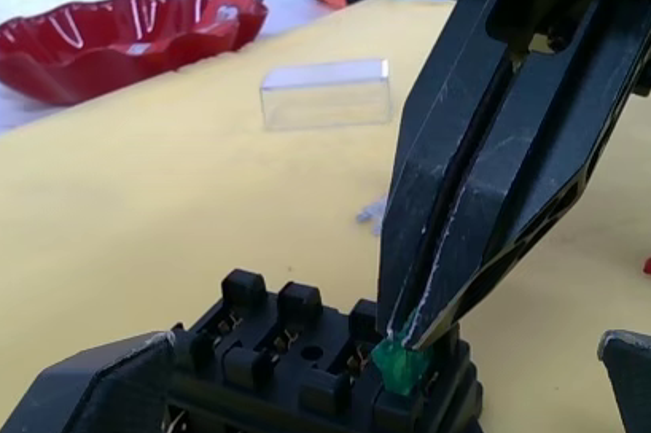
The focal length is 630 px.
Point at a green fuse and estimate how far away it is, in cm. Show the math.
Location: (398, 368)
Opposite edges: (374, 349), (422, 377)
Apparent span = √((422 − 374)² + (377 − 349)²) = 56 px
Physical span ≈ 1.0 cm
Depth = focal length × physical span ÷ apparent span = 630 × 1.0 ÷ 56 = 11.2 cm
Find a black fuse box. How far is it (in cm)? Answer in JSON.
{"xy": [312, 432], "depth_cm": 12.6}
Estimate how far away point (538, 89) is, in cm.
10.1
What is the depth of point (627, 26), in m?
0.10
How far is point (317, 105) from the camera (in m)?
0.33
